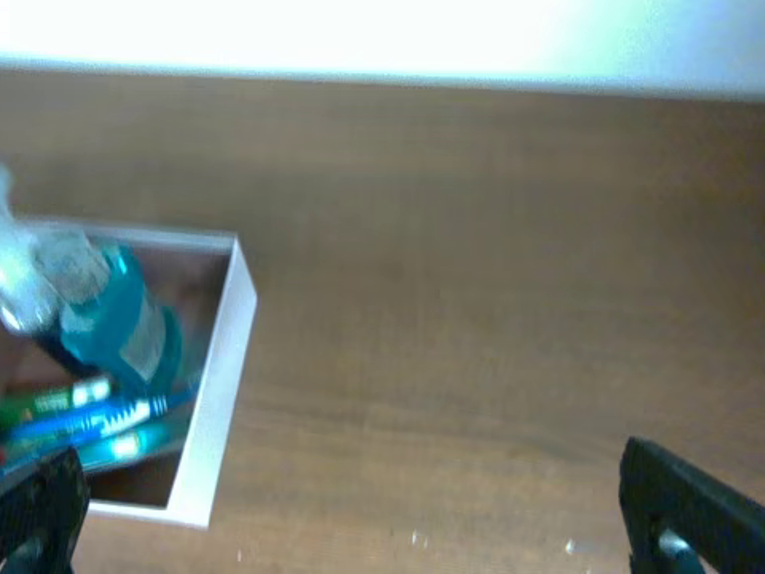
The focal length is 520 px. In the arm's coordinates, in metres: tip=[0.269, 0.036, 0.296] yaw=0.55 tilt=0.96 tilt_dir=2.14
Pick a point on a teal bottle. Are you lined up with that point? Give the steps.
Teal bottle: at (120, 327)
Spot straight below the gripper: (344, 558)
Error right in the picture ≈ -0.143 m
Error up in the picture ≈ 0.126 m
Picture right, in the arm's axes = (cos(yaw), sin(yaw)) = (cos(0.55), sin(0.55)) = (0.853, 0.523)
Picture up, in the arm's axes = (-sin(yaw), cos(yaw)) = (-0.523, 0.853)
Move = error right · picture right + error up · picture up = -0.143 · (0.853, 0.523) + 0.126 · (-0.523, 0.853) = (-0.188, 0.033) m
Goal = tip + move = (0.269, 0.036) + (-0.188, 0.033) = (0.081, 0.069) m
Length of the move = √((-0.188)² + 0.033²) = 0.191 m
Lined up (within 0.02 m)? 0.191 ≥ 0.02, so no
